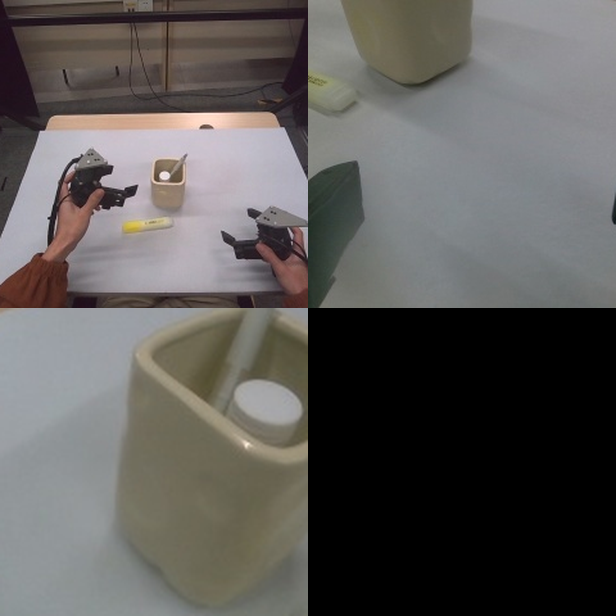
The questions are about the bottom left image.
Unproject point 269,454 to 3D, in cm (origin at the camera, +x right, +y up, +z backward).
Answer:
(3.6, 0.2, -15.2)

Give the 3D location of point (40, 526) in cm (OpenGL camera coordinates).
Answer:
(-6.1, -3.4, -24.7)

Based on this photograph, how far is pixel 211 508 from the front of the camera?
0.578 ft

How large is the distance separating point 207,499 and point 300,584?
10.4 cm

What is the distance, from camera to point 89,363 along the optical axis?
13.98 inches

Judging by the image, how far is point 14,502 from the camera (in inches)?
10.05

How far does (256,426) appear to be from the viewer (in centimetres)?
17.2

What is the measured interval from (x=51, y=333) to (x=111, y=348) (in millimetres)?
50

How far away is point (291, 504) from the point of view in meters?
0.174

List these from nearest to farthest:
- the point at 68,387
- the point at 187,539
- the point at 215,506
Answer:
1. the point at 215,506
2. the point at 187,539
3. the point at 68,387

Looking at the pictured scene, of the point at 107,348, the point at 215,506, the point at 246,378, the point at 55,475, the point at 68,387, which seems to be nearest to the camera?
the point at 215,506

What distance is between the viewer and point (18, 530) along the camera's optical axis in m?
0.243

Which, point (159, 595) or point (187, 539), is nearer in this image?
point (187, 539)

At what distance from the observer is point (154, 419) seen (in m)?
0.180

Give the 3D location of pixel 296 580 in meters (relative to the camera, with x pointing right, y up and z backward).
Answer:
(0.074, -0.062, -0.249)

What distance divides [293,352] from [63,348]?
0.203 meters

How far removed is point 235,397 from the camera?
0.582 feet

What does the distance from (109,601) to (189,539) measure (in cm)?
5.8

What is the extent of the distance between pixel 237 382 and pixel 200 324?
31 mm

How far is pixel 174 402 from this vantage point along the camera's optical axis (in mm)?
168

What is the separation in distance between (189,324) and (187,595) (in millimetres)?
121

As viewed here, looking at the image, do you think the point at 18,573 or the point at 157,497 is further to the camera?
the point at 18,573

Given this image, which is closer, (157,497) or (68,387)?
(157,497)
